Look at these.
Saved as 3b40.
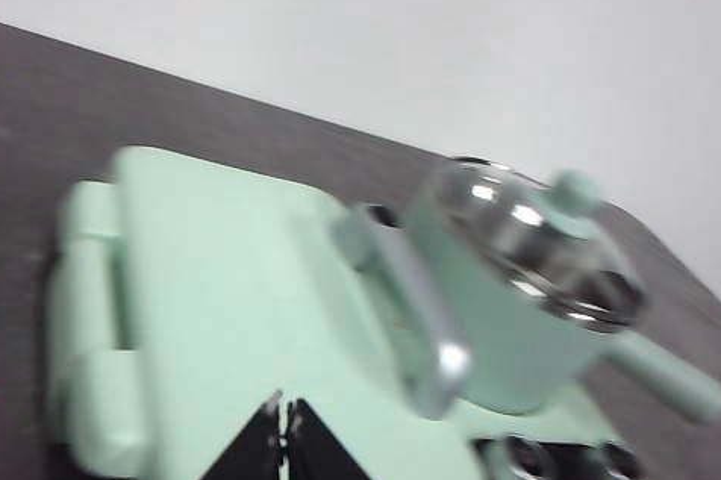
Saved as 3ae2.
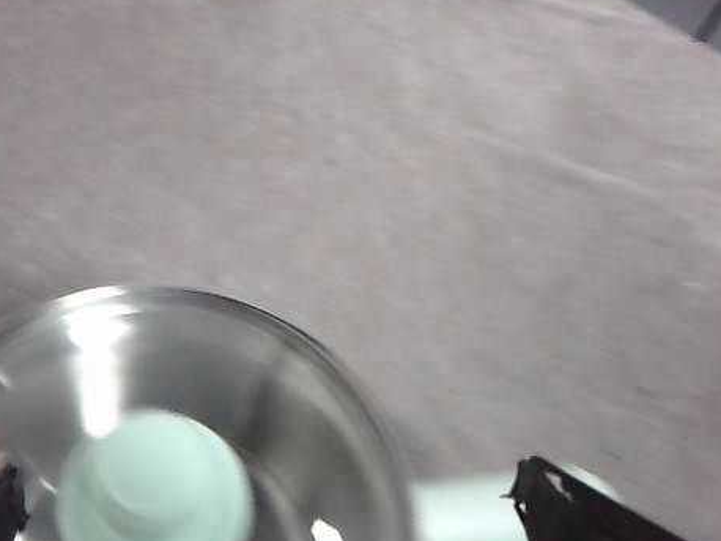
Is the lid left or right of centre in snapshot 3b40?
Right

